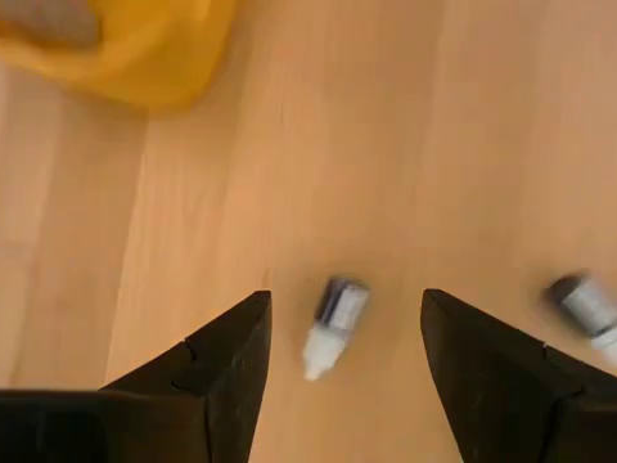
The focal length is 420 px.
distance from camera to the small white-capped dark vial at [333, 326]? Roughly 18.3 cm.
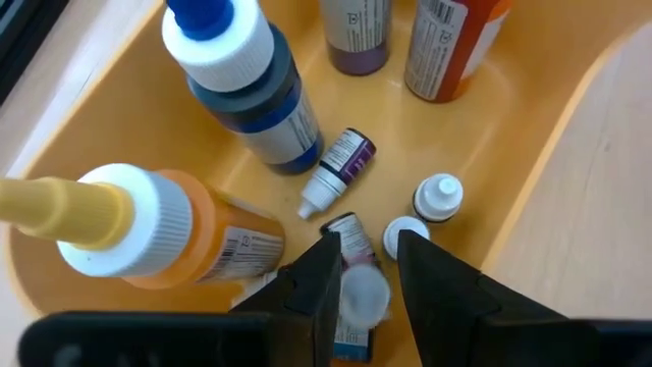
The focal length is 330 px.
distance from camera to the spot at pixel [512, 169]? Roughly 13.2 cm.
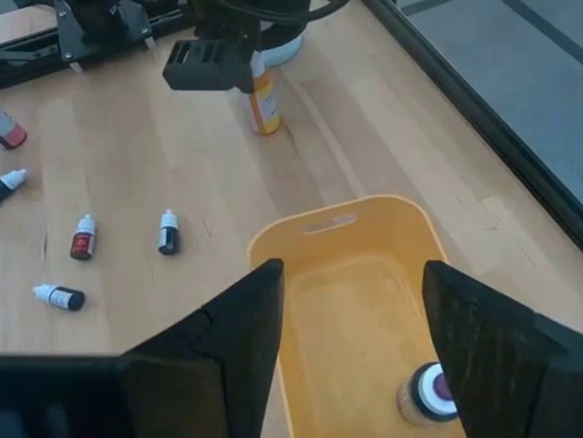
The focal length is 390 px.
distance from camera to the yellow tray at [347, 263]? Roughly 36.9 cm.
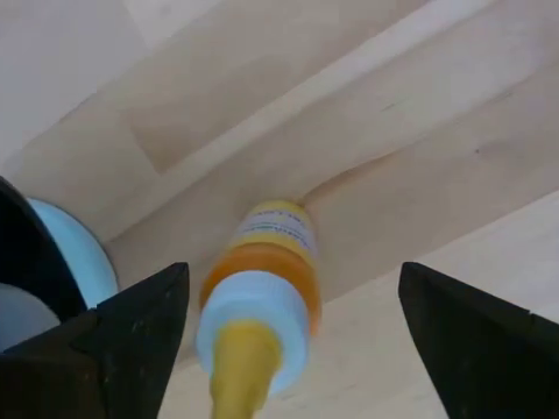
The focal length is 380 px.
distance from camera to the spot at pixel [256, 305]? Roughly 8.6 cm.
